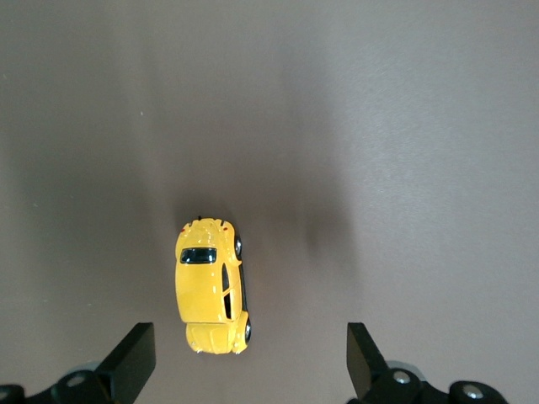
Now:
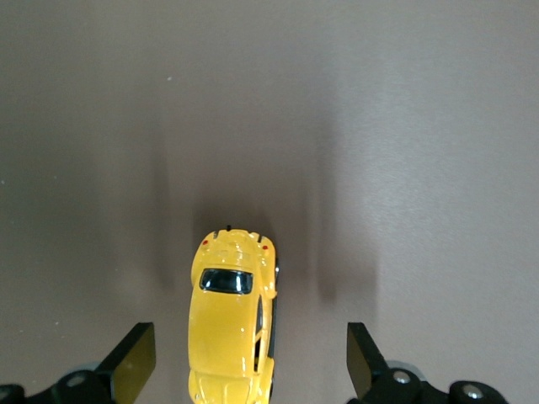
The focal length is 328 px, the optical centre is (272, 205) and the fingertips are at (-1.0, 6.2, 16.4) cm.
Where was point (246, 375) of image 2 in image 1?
[222, 321]
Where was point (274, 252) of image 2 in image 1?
[233, 232]
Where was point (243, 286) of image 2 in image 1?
[210, 258]
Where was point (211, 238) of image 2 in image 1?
[187, 227]
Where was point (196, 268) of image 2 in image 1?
[178, 249]
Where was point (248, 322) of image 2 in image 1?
[217, 283]
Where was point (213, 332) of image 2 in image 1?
[193, 292]
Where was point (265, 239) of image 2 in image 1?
[226, 223]
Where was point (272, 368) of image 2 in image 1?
[246, 318]
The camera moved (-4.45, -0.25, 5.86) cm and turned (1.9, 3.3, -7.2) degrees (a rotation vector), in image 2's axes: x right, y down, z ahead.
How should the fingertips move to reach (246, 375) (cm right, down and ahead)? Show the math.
Same point in image 1: (222, 321)
Lens distortion: small
Corrected for the turn = (222, 321) rotated by (-1.9, -3.3, 7.2) degrees = (187, 326)
Shift in x = 187 - 246 = -59 px
Pixels from centre = 187 - 272 = -85 px
Depth = (focal length * move right - pixels from centre * move ahead) / shift = (328 * (-4.45) - (-85) * 5.86) / (-59) = (-1459.6 - (-498.1)) / (-59) = -961.5 / (-59) = 16.3 cm
Right of the camera ~ -1.3 cm
Down from the camera ~ 8.6 cm
From the fingertips = (right, down, depth) - fingertips = (-1.3, 8.6, 16.3) - (-1.0, 6.2, 16.4) = (-0.3, 2.4, -0.1) cm
Would the fingertips close on that exact spot? no
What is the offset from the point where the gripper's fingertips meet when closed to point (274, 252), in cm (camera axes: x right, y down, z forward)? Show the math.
Same point in image 1: (233, 232)
Lens distortion: small
Corrected for the turn = (233, 232) rotated by (-1.9, -3.3, 7.2) degrees = (210, 237)
Shift in x = 210 - 274 = -64 px
Pixels from centre = 210 - 272 = -62 px
Depth = (focal length * move right - pixels from centre * move ahead) / shift = (328 * (-4.45) - (-62) * 5.86) / (-64) = (-1459.6 - (-363.32)) / (-64) = -1096.28 / (-64) = 17.1 cm
Right of the camera = (x - centre x) * depth / focal length = (274 - 272) * 17.1 / 328 = 0.1 cm
Down from the camera = (y - centre y) * depth / focal length = (252 - 205) * 17.1 / 328 = 2.5 cm
From the fingertips = (right, down, depth) - fingertips = (0.1, 2.5, 17.1) - (-1.0, 6.2, 16.4) = (1.1, -3.7, 0.7) cm
Would the fingertips close on that exact spot? no
